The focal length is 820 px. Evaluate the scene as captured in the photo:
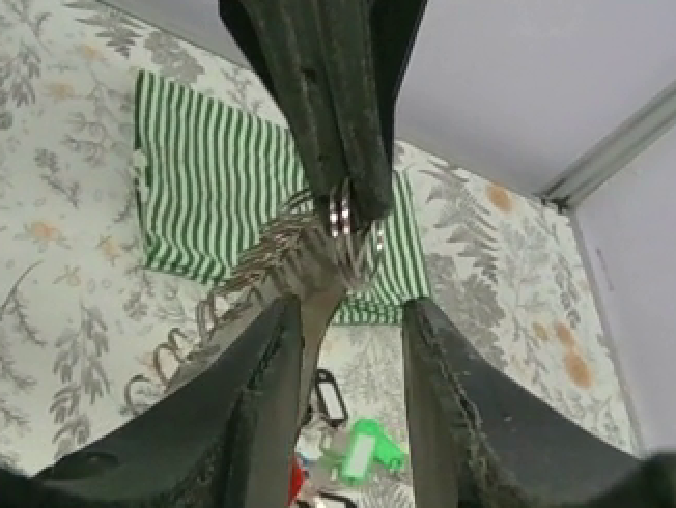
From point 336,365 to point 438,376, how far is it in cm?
54.0

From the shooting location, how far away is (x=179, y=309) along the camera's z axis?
58.3cm

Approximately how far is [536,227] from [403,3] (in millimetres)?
785

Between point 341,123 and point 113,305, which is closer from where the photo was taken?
point 341,123

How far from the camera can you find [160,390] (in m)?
0.540

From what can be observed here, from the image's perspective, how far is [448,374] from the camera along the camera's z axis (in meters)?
0.106

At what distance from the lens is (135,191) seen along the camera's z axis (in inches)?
24.36

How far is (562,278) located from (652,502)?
2.973 ft

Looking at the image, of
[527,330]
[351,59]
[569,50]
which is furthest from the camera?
[569,50]

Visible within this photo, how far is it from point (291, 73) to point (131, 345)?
42.9cm

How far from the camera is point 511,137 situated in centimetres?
97.4

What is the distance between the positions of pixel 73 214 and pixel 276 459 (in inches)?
19.78

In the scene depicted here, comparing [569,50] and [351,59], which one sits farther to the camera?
[569,50]

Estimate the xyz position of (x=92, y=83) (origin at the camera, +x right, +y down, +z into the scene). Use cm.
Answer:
(-19.9, -13.8, 65.5)

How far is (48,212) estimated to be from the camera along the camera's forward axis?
0.565 metres

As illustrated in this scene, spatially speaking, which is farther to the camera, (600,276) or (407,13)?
(600,276)

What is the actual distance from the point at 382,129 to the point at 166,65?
59.4 cm

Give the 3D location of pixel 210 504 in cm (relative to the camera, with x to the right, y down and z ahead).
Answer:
(-1.0, 2.0, 6.5)

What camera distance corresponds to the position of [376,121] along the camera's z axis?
0.151 meters

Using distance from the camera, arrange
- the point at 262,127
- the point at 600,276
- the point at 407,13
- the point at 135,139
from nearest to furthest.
the point at 407,13 < the point at 135,139 < the point at 262,127 < the point at 600,276

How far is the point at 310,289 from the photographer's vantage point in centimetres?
16.4

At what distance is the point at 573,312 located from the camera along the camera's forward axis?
2.904 ft

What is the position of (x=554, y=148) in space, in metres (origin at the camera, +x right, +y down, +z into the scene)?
(0.268, -0.131, 0.992)
